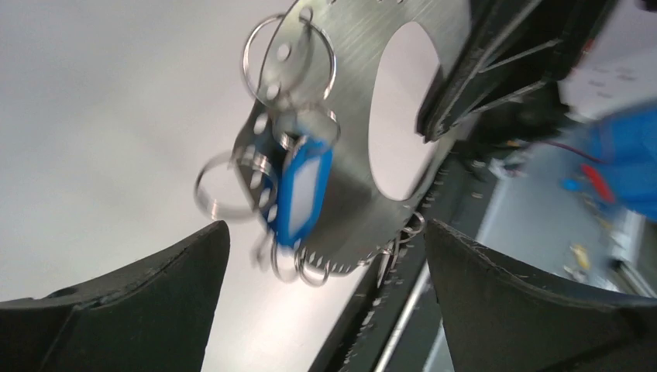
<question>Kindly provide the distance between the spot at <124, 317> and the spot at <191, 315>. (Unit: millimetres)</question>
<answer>37</answer>
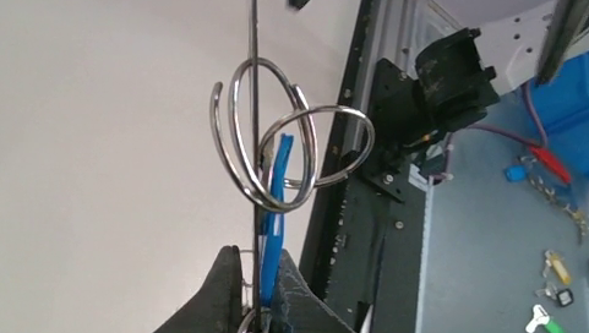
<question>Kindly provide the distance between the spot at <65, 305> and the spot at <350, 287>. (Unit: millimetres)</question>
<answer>273</answer>
